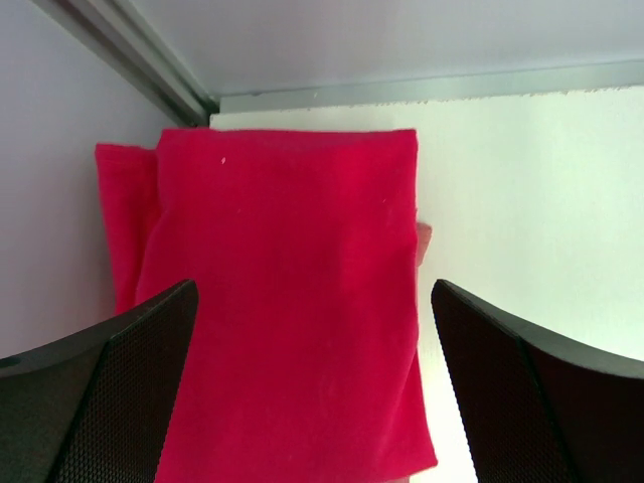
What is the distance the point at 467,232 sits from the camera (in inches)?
12.02

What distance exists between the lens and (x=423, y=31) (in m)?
0.272

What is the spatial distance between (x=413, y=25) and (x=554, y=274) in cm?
20.6

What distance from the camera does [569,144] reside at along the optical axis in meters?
0.305

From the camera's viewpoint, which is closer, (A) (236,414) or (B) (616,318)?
(A) (236,414)

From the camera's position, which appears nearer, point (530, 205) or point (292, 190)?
point (292, 190)

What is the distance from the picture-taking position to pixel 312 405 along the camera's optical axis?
8.54 inches

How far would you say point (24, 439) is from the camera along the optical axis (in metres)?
0.063

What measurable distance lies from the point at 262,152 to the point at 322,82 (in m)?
0.129

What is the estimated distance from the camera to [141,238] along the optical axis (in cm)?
24.1

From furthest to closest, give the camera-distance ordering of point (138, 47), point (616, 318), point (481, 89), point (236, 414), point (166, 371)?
point (481, 89), point (616, 318), point (138, 47), point (236, 414), point (166, 371)

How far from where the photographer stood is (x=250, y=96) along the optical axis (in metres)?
0.356

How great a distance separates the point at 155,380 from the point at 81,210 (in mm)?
166

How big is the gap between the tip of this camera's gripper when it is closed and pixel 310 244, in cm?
8.8

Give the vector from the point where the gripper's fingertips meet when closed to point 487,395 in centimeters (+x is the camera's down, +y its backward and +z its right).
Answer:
(2.2, 4.5, 4.7)

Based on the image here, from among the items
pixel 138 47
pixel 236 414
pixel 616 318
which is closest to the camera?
pixel 236 414

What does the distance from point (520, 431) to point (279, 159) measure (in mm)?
193

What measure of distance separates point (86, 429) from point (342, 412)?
157 millimetres

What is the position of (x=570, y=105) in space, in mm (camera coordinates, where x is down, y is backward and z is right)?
(-109, -309, 195)

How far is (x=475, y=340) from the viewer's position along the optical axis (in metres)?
0.113

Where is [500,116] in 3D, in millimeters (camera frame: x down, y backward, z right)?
(-102, -314, 142)

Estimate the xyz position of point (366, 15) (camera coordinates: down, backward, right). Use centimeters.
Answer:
(-14.9, -25.6, 2.9)

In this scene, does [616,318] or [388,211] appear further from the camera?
[616,318]

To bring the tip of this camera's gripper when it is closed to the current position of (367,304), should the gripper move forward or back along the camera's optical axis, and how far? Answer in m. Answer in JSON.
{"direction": "forward", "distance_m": 0.083}

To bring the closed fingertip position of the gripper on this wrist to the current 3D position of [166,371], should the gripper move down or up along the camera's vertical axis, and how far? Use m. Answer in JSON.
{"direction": "down", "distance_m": 0.021}

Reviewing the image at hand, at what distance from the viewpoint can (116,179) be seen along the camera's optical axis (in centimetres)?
23.1

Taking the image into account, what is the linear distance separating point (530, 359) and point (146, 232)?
222mm
